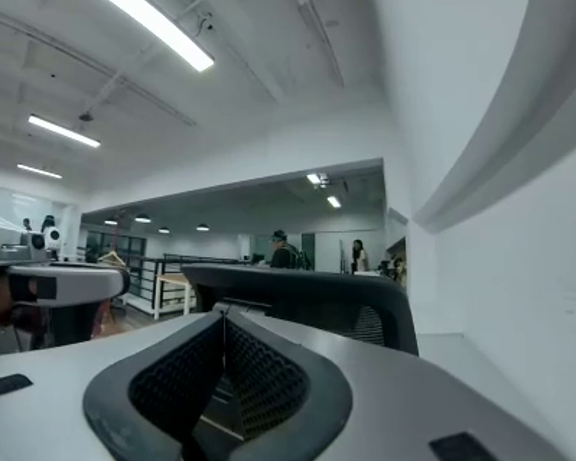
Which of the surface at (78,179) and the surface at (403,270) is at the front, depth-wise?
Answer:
surface at (403,270)
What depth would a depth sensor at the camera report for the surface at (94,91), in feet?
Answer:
6.8
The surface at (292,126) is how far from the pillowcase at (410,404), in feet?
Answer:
not in this picture
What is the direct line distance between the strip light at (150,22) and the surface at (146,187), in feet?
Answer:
10.6
